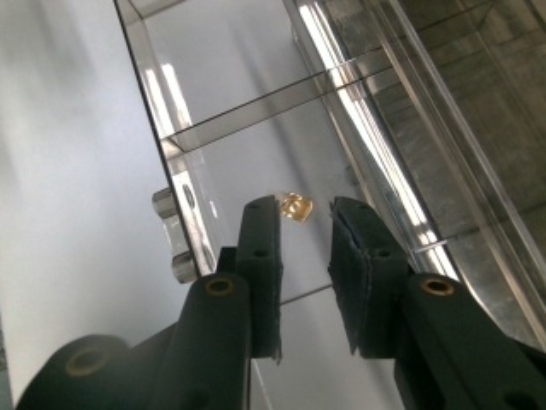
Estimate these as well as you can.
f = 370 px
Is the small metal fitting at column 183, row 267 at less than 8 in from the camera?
yes
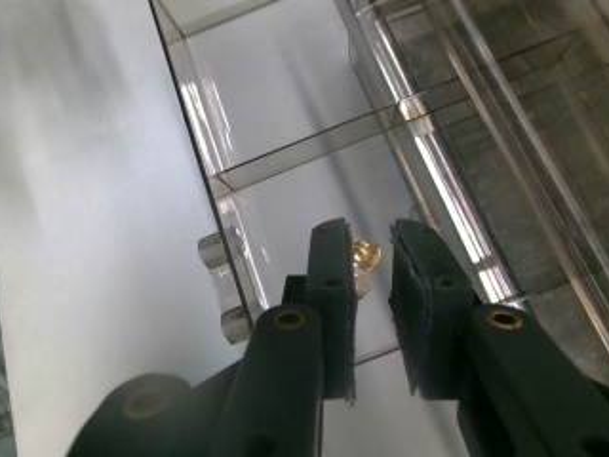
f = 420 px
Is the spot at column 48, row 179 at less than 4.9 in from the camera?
no
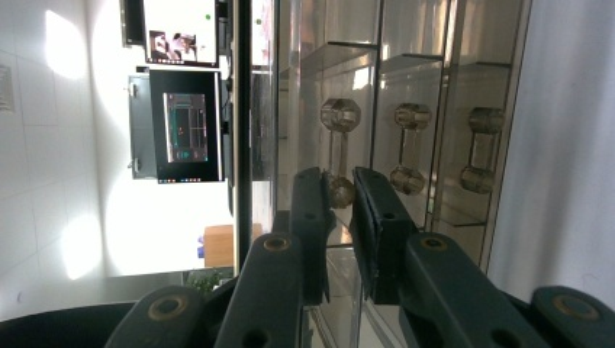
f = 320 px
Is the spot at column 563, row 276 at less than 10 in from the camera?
yes
